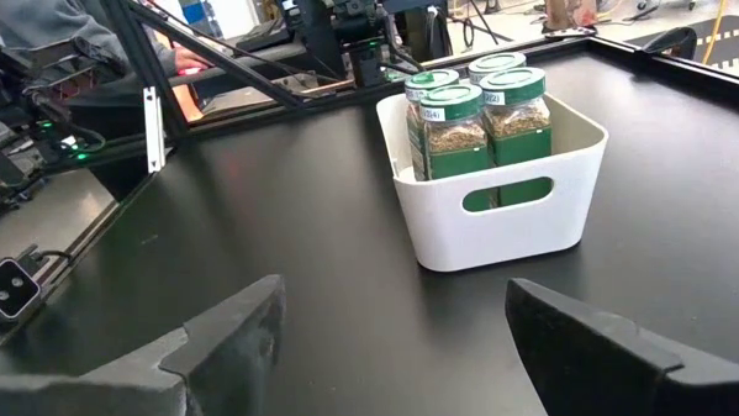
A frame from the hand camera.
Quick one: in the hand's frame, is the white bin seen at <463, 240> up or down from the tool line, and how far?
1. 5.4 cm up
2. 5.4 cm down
2
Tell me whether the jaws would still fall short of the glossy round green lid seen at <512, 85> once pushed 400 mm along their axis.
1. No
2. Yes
1
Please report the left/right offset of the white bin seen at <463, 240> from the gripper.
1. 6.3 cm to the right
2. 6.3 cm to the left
1
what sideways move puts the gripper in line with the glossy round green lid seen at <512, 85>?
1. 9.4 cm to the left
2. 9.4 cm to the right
2
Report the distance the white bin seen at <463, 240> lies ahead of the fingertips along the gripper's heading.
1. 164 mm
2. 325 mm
1
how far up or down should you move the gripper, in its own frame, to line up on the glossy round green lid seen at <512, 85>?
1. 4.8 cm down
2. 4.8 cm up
2
